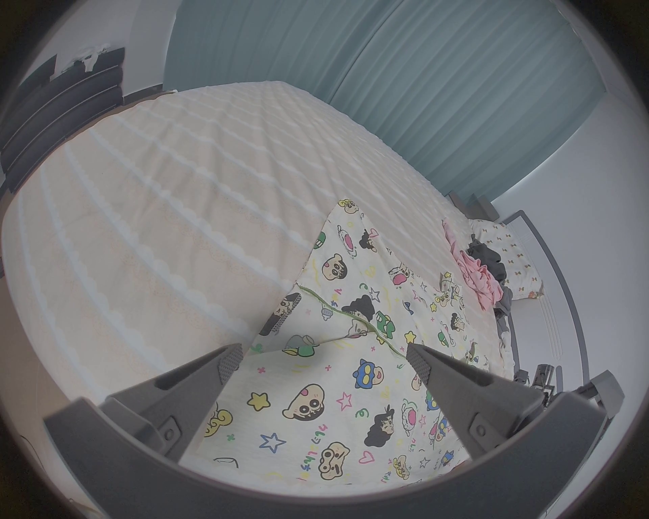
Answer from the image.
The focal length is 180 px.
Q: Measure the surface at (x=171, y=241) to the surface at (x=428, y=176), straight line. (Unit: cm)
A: 167.7 cm.
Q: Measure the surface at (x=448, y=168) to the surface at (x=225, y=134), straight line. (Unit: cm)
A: 158.6 cm.
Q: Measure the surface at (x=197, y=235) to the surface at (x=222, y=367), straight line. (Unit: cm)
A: 18.7 cm.
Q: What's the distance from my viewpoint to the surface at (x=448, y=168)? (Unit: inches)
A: 45.7 in.
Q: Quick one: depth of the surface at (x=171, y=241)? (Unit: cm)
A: 17.4 cm.
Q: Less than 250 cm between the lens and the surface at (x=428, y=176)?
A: Yes.
